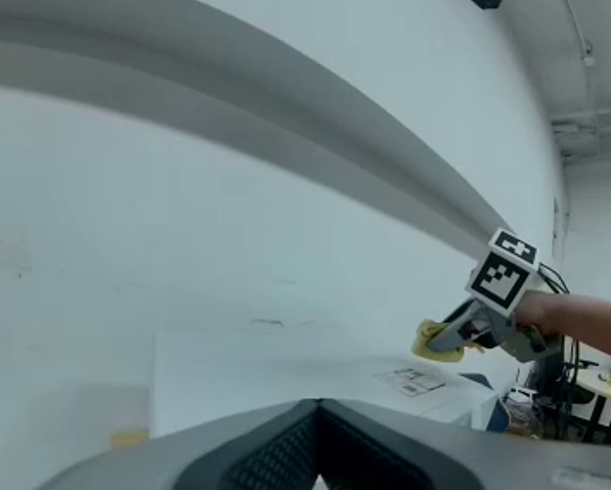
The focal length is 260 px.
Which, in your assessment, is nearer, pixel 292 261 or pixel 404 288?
pixel 292 261

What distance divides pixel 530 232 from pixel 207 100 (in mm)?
1700

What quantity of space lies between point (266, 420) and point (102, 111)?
56.8 centimetres

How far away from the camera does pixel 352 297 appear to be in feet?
2.281

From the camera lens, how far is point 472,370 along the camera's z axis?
118.6cm

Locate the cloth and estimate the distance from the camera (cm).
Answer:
[427,347], 35.7 cm

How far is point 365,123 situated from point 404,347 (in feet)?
2.367

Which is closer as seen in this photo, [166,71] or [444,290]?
[166,71]

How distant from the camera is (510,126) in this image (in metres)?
1.036

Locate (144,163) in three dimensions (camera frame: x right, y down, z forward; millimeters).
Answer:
(-295, -157, 434)

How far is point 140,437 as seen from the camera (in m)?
0.384

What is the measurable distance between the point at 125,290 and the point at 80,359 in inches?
6.13

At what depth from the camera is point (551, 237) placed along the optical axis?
173.9 cm

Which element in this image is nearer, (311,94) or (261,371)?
(261,371)

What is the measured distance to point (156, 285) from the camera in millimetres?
441

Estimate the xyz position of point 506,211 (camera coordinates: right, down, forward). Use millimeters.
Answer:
(867, -167, 968)

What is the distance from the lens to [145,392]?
0.411m

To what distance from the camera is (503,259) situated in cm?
25.2
